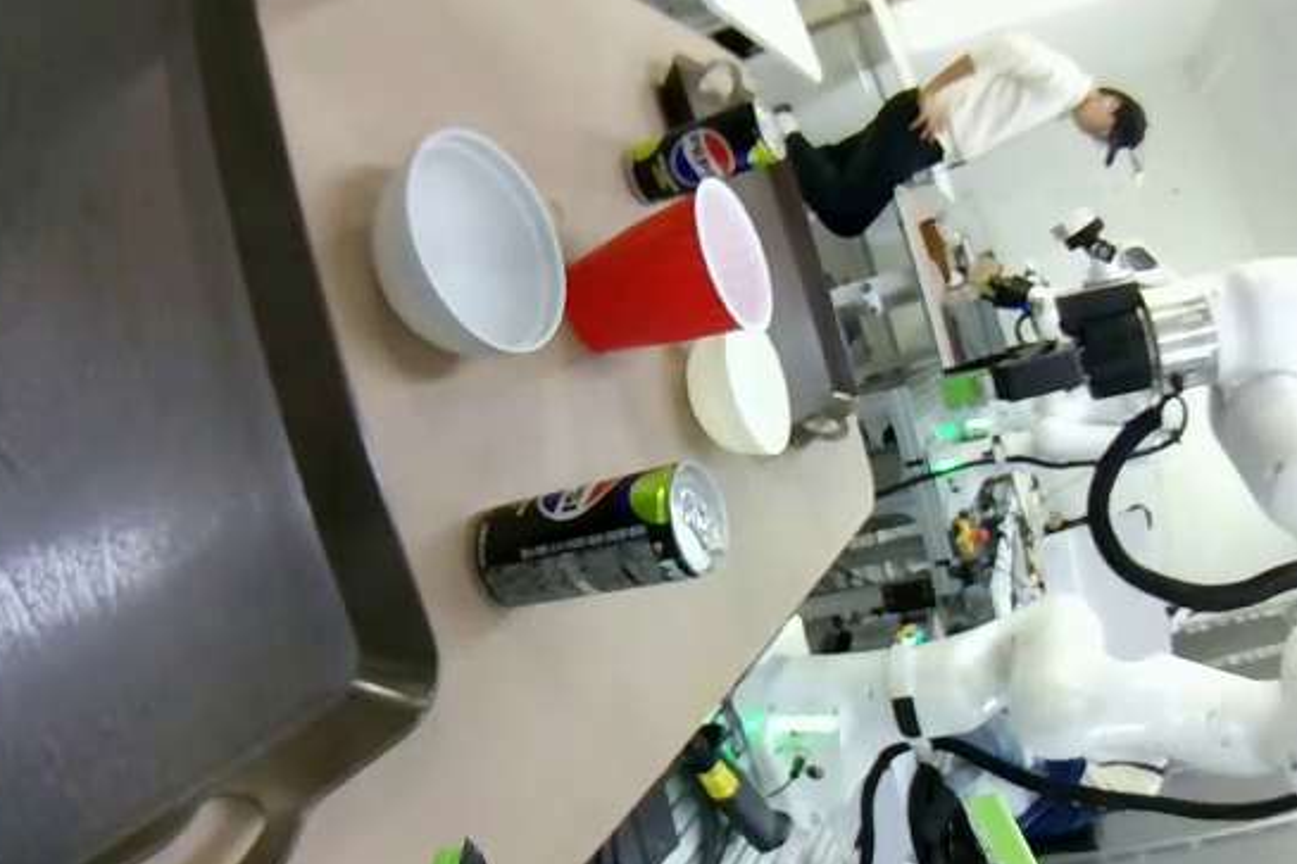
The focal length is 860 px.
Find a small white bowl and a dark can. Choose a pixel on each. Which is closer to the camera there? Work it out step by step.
Small white bowl: at (462, 236), depth ≈ 43.7 cm
Dark can: at (653, 527), depth ≈ 37.4 cm
Comparison: 37.4 < 43.7
Answer: dark can
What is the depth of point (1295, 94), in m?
2.83
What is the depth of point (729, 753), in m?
0.94
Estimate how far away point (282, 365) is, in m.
0.33
